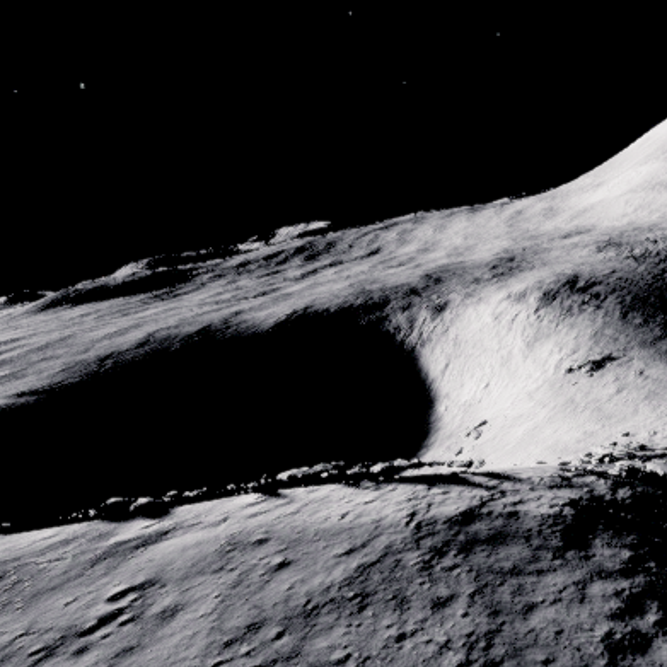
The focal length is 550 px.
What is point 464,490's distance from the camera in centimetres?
1875

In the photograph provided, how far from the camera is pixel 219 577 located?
566 inches

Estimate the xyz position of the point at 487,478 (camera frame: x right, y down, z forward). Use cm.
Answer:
(547, 526, 2025)

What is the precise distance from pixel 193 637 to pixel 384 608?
14.3 ft

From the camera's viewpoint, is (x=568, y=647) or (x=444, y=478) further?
(x=444, y=478)

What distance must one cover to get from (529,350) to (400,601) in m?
63.4

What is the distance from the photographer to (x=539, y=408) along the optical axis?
199 ft

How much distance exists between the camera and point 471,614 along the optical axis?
12.1m

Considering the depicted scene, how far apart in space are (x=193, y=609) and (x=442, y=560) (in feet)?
20.7

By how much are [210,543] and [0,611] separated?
19.0 feet

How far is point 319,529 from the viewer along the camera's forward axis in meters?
16.3

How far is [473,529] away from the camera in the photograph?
15627mm

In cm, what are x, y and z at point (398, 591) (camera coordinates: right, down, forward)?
(148, 608, 1311)

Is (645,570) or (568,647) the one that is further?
(645,570)

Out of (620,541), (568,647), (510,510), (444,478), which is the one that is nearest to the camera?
(568,647)

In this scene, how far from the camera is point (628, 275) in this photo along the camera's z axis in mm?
77996

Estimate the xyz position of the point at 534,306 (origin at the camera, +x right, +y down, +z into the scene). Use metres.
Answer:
(27.81, -3.74, 78.24)

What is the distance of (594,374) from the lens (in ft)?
199

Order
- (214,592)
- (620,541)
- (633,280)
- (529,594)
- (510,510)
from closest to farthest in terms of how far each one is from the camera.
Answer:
(529,594) < (214,592) < (620,541) < (510,510) < (633,280)

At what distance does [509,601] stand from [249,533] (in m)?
7.55

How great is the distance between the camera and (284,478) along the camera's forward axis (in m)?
21.8

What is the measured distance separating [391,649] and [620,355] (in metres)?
58.8

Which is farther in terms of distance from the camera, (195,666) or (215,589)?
(215,589)
